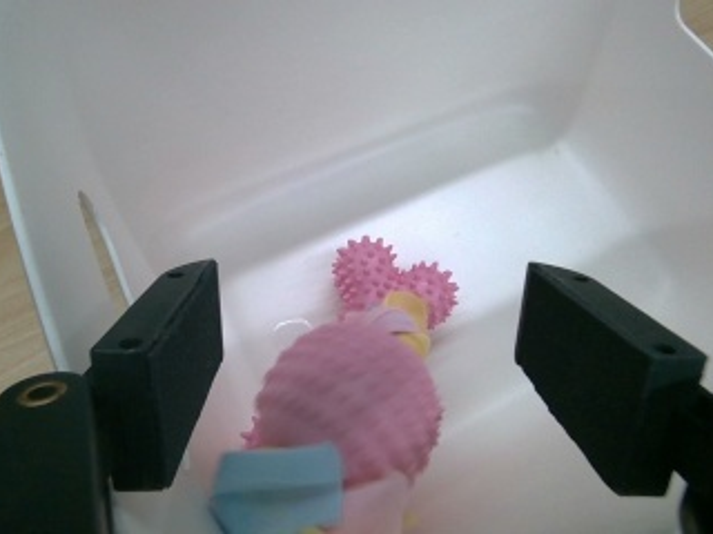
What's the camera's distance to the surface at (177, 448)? About 7.2 cm
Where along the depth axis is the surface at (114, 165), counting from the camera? About 17.6 cm
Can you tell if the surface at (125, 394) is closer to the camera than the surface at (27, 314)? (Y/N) Y
